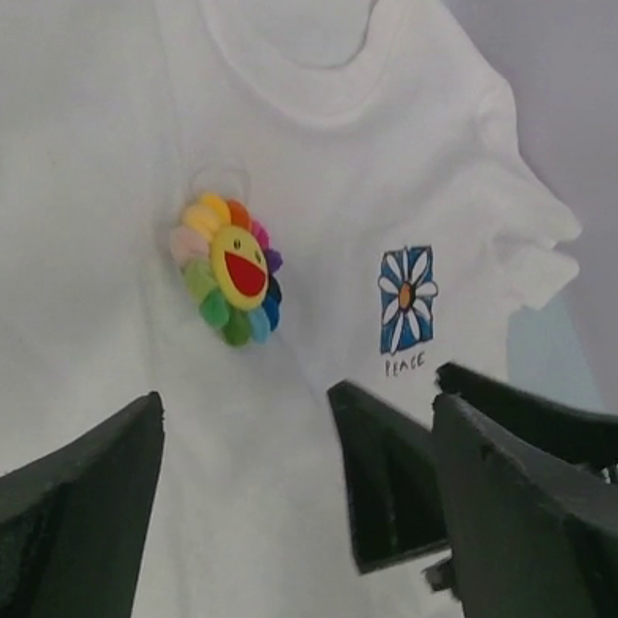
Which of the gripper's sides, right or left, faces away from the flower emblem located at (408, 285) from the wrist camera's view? Left
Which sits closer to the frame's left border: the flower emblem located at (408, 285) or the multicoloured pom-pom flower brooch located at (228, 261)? The multicoloured pom-pom flower brooch
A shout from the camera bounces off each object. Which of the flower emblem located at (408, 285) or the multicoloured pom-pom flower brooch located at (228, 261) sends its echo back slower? The flower emblem
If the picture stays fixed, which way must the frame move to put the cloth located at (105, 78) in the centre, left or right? Left
